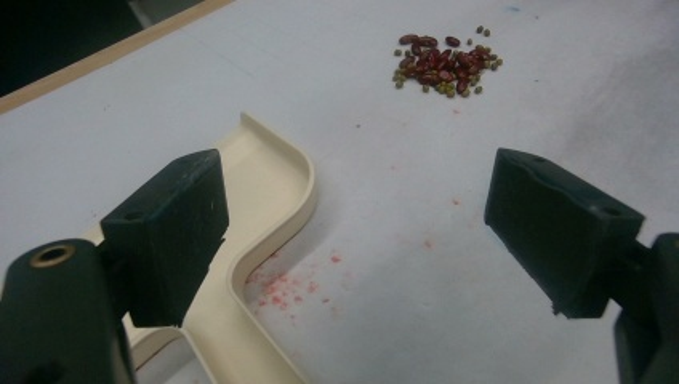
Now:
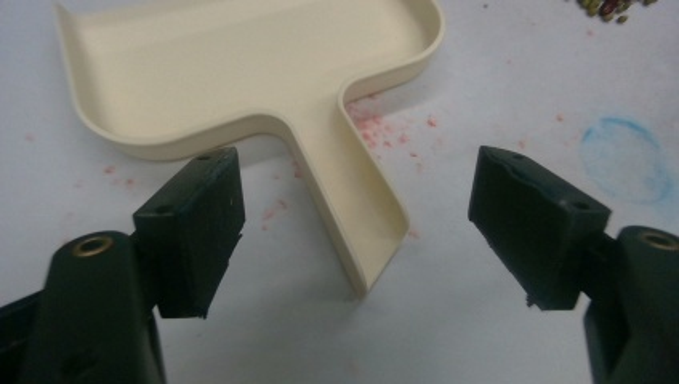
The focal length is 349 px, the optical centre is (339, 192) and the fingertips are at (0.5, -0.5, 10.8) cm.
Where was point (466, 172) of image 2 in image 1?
[383, 296]
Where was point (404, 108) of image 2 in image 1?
[306, 254]
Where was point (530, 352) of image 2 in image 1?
out of view
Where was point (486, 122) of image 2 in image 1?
[387, 236]
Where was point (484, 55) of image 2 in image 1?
[368, 171]
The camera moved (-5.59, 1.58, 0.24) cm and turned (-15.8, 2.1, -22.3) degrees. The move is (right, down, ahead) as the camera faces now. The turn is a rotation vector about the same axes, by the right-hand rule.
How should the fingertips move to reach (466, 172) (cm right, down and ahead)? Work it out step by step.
Match in image 1: (383, 296)
Lens distortion: small
Corrected for the turn = (383, 296) rotated by (15.8, -2.1, 22.3) degrees = (346, 205)
Disparity in x = 346 - 466 = -120 px
Pixels from centre = 346 - 339 = 7 px
Depth = (focal length · move right - pixels from centre · move ahead) / disparity = (349 · (-5.59) - 7 · 0.24) / (-120) = (-1950.91 - 1.68) / (-120) = -1952.59 / (-120) = 16.3 cm
Right of the camera = (x - centre x) · depth / focal length = (466 - 339) · 16.3 / 349 = 5.9 cm
Down from the camera = (y - centre y) · depth / focal length = (172 - 192) · 16.3 / 349 = -0.9 cm
From the fingertips = (right, down, depth) - fingertips = (5.9, -0.9, 16.3) - (0.5, -0.5, 10.8) = (5.4, -0.4, 5.5) cm
Between the fingers? no
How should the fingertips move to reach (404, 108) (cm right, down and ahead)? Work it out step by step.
Match in image 1: (306, 254)
Lens distortion: small
Corrected for the turn = (306, 254) rotated by (15.8, -2.1, 22.3) degrees = (291, 140)
Disparity in x = 291 - 404 = -113 px
Pixels from centre = 291 - 339 = -48 px
Depth = (focal length · move right - pixels from centre · move ahead) / disparity = (349 · (-5.59) - (-48) · 0.24) / (-113) = (-1950.91 - (-11.52)) / (-113) = -1939.39 / (-113) = 17.2 cm
Right of the camera = (x - centre x) · depth / focal length = (404 - 339) · 17.2 / 349 = 3.2 cm
Down from the camera = (y - centre y) · depth / focal length = (108 - 192) · 17.2 / 349 = -4.1 cm
From the fingertips = (right, down, depth) - fingertips = (3.2, -4.1, 17.2) - (0.5, -0.5, 10.8) = (2.7, -3.6, 6.4) cm
Between the fingers? no
